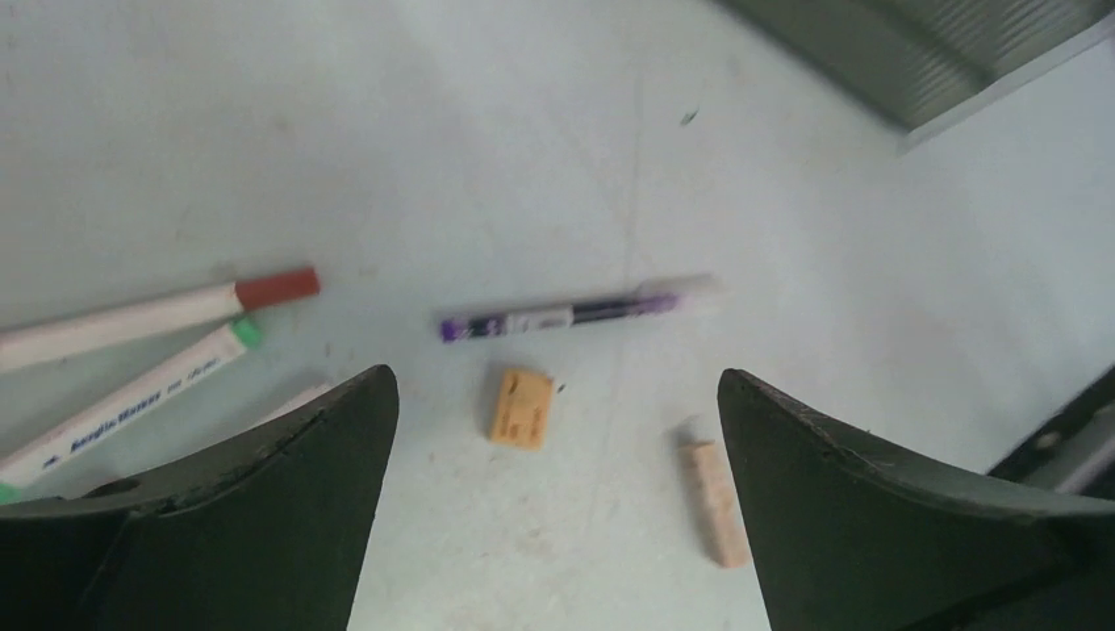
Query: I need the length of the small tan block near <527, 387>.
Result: 3.2 cm
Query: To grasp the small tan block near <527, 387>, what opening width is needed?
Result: 2.2 cm
